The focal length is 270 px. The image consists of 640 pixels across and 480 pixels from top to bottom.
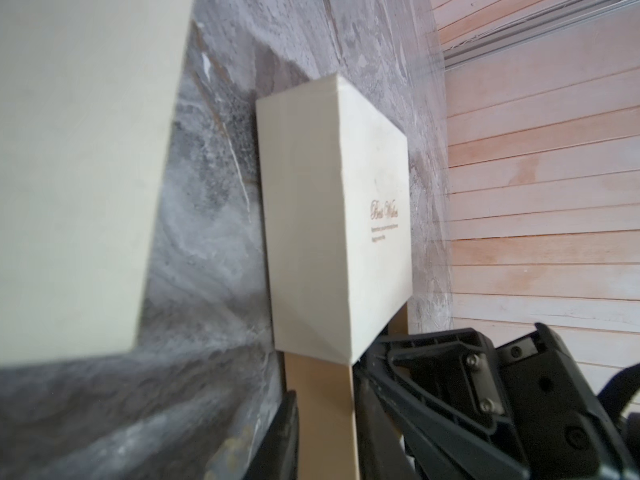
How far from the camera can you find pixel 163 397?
0.074 metres

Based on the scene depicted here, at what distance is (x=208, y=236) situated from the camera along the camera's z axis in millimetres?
88

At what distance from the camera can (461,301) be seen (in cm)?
71.2

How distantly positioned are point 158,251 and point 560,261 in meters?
0.801

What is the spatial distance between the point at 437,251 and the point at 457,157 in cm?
37.1

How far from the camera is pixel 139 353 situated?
70mm

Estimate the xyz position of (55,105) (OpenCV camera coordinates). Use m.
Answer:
(-0.030, -0.015, 0.032)

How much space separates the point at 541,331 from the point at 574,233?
64.2 cm

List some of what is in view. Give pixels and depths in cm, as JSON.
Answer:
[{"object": "cream sleeve", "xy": [327, 233], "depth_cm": 9.3}]

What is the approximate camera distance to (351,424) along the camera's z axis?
94 mm

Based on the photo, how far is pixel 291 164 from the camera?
9.8 cm

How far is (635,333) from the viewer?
0.540 meters

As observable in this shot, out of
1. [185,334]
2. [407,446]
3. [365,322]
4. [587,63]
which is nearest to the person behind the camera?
[185,334]

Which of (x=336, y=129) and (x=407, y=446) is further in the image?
(x=407, y=446)

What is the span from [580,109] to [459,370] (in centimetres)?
74.4

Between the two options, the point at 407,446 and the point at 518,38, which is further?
the point at 518,38

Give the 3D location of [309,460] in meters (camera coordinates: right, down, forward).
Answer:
(-0.004, 0.081, 0.104)

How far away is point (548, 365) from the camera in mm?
127
